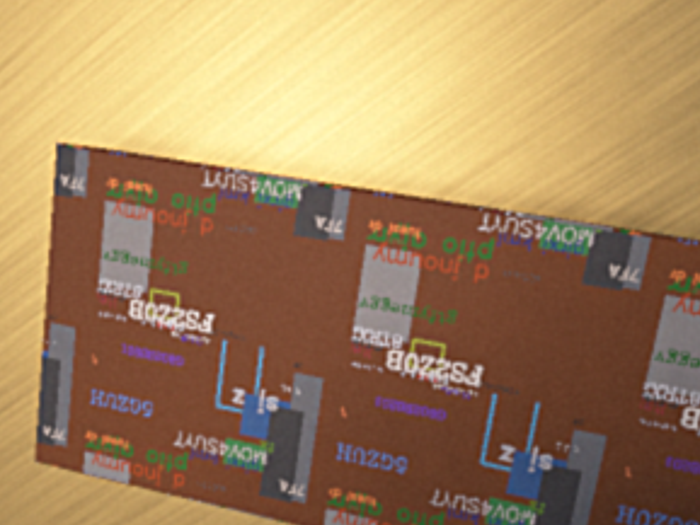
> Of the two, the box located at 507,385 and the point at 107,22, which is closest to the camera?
box located at 507,385
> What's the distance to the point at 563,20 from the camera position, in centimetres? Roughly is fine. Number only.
18
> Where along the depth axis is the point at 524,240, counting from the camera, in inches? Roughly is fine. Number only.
6
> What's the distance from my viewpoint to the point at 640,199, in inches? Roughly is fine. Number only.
7
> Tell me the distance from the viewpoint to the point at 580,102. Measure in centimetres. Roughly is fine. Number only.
18
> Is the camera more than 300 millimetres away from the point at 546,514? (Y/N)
N
